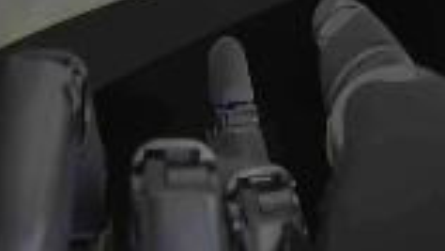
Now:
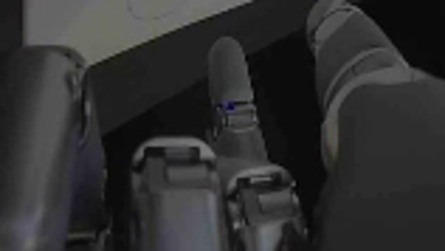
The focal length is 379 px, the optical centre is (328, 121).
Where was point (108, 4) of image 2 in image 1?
out of view
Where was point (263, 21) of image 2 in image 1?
out of view
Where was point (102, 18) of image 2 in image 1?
out of view
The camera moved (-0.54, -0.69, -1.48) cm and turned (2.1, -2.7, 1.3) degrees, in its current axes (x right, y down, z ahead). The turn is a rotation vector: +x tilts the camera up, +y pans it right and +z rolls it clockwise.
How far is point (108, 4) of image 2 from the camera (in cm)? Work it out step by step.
Same point in image 1: out of view, so can't triangulate
Depth ~ 18.4 cm
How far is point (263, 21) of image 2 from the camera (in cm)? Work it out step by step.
Same point in image 1: out of view, so can't triangulate
Depth ~ 40.3 cm
